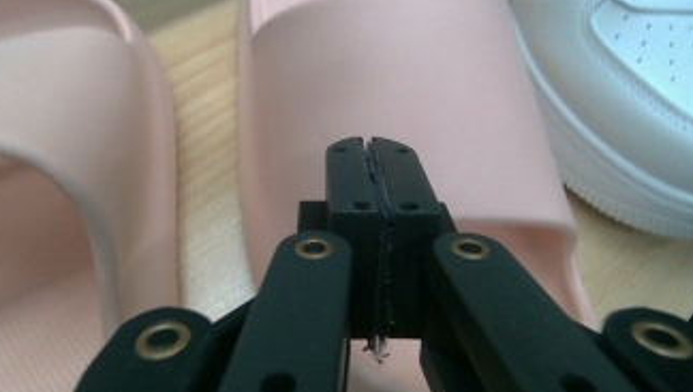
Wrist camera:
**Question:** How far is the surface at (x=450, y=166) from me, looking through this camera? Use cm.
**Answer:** about 13.1 centimetres

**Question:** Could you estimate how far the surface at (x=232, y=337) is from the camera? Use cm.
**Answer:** about 6.7 centimetres

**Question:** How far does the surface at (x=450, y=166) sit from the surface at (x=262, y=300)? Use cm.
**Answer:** about 8.1 centimetres

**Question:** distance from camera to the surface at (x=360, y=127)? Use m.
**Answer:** about 0.133 metres

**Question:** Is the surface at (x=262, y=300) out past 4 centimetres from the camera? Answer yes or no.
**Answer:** yes

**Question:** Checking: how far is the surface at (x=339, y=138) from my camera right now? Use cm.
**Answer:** about 13.2 centimetres

